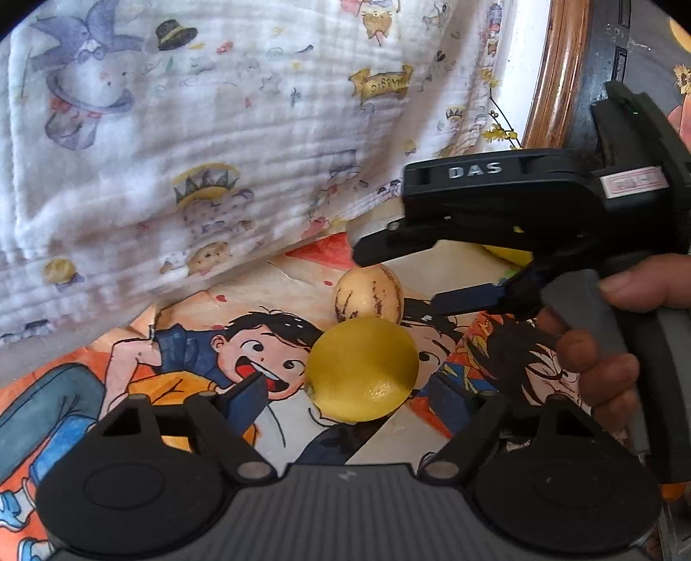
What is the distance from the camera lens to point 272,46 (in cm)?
11.1

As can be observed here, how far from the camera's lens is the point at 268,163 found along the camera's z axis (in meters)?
0.154

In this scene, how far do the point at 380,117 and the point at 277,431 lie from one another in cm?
21.1

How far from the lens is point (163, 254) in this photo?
0.134 meters

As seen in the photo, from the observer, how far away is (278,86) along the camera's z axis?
128 millimetres

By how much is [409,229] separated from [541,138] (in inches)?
19.71

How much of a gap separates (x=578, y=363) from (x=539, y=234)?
0.058 meters

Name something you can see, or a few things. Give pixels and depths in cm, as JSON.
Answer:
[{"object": "striped tan pepino melon", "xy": [369, 296], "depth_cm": 20.6}, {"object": "white printed cloth", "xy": [207, 143], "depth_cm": 12.0}, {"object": "yellow lemon", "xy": [362, 368], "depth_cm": 14.7}]

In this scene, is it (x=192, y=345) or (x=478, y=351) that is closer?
(x=192, y=345)

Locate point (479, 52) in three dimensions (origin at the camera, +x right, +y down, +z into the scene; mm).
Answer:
(161, -305, 281)

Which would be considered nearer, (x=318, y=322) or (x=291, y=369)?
(x=291, y=369)

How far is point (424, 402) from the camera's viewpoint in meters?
0.179

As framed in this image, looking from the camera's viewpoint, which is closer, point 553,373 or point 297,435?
point 297,435

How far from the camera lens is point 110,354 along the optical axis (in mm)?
153

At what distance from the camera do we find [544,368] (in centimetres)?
23.6

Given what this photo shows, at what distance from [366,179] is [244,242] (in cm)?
13.5

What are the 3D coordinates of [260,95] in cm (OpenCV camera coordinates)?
(-4.2, -9.6, 12.5)

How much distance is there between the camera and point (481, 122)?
0.371 m
